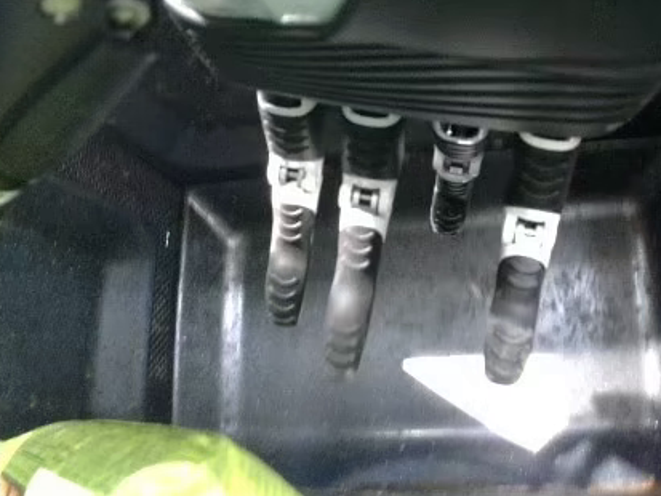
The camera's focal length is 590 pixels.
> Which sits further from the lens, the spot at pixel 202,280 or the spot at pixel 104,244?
the spot at pixel 202,280
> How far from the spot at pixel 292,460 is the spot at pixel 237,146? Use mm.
~185 mm
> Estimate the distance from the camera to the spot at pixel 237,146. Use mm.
~332 mm
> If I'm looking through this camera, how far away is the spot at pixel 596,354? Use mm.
~295 mm
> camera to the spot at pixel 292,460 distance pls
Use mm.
~333 mm
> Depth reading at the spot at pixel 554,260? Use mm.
~316 mm
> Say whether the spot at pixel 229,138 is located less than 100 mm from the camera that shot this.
nope
